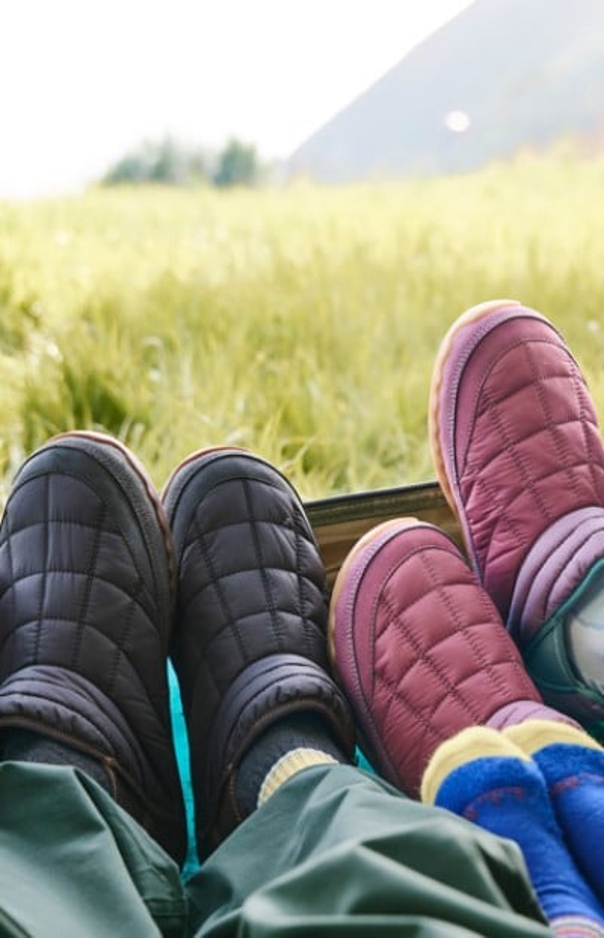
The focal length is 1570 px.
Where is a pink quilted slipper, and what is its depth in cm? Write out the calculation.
Position in the image: (420, 648)
Endpoints: (384, 524), (417, 793)
Size in the image = √((417 - 384)² + (793 - 524)²) = 271 px
Physical size ≈ 17.6 cm
Depth = focal length · physical size / size in the image = 1570 · 17.6 / 271 = 102.0 cm
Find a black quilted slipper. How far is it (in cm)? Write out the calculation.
Position in the image: (245, 621)
Endpoints: (239, 820), (242, 452)
Size in the image = √((242 - 239)² + (820 - 452)²) = 368 px
Physical size ≈ 24.6 cm
Depth = focal length · physical size / size in the image = 1570 · 24.6 / 368 = 105.0 cm
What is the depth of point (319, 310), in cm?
150.4
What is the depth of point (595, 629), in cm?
100.8
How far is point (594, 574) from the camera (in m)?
1.02
